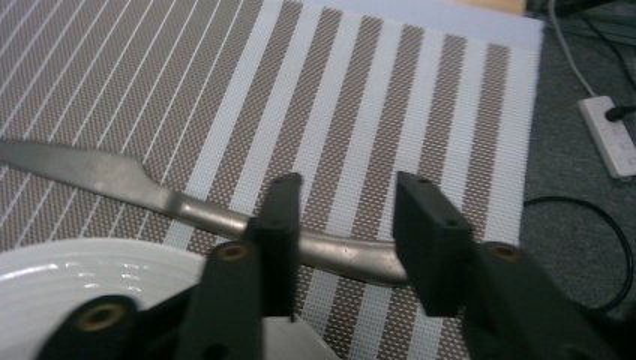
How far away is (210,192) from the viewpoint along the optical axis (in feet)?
0.496

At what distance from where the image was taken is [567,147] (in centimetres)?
85.7

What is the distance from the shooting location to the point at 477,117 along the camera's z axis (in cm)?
16.0

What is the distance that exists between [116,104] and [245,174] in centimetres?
7.9

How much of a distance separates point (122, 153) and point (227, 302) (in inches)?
5.26

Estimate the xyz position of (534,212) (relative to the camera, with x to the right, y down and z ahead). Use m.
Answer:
(0.541, 0.081, 0.807)

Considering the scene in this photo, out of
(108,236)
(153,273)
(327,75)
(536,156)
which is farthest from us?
(536,156)

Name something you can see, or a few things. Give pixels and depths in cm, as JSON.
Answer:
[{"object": "grey metal knife", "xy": [152, 189], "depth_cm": 15.2}]

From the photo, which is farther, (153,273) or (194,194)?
(194,194)

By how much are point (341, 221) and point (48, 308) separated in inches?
4.34

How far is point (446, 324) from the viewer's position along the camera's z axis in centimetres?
13.2

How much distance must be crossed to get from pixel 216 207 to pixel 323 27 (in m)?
0.111

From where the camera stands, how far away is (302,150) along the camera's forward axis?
0.156 m

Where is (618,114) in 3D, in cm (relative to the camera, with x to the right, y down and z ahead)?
(77.2, -16.6, 83.0)

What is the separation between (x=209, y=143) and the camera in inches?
6.24

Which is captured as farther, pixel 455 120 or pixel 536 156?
pixel 536 156

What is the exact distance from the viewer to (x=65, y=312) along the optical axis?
10.9cm

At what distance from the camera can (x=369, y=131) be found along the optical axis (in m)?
0.159
